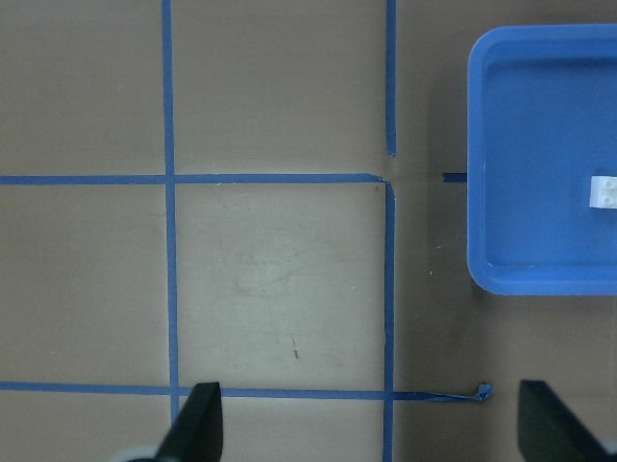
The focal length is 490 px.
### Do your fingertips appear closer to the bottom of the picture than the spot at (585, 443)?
no

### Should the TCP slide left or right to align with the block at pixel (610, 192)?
right

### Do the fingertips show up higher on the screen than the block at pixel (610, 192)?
no

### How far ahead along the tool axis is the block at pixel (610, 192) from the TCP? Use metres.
0.34

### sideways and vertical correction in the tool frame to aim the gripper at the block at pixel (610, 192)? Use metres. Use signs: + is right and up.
0.26, 0.04

